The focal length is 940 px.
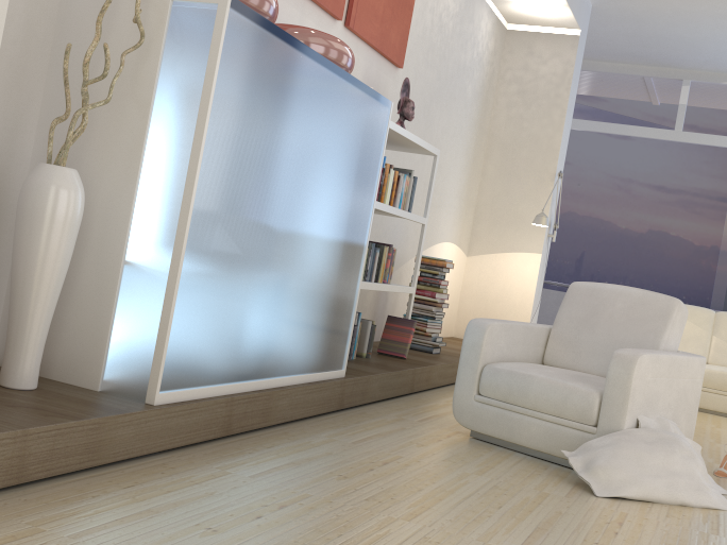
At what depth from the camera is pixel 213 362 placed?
3.47 meters

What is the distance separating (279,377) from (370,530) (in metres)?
1.37

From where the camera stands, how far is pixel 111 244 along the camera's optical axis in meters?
3.25

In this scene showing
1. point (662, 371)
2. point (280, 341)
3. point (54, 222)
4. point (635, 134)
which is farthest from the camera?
point (635, 134)

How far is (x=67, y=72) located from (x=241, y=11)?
621 millimetres

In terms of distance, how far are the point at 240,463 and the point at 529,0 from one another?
6.04m

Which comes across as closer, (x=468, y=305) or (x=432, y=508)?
(x=432, y=508)

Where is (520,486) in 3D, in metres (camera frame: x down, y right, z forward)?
(0.83, 0.61, 3.68)

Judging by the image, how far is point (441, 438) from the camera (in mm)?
4422

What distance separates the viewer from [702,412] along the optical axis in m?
7.65

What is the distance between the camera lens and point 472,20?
794cm

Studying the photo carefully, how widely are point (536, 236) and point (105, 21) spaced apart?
239 inches

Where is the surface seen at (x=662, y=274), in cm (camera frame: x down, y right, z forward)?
(4, 537, 1676)

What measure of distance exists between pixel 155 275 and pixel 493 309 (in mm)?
6060

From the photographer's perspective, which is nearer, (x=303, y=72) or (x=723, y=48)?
(x=303, y=72)

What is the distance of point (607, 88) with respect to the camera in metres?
12.2

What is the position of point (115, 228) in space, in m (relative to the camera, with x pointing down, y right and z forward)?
(-0.15, -0.85, 3.25)

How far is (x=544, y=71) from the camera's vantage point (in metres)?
8.85

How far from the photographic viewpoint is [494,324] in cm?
460

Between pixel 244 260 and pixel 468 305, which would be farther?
pixel 468 305

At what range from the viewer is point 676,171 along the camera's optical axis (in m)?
16.7

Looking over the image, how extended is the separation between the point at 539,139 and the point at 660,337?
4.53m

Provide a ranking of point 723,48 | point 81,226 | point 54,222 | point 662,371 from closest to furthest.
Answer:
point 54,222, point 81,226, point 662,371, point 723,48
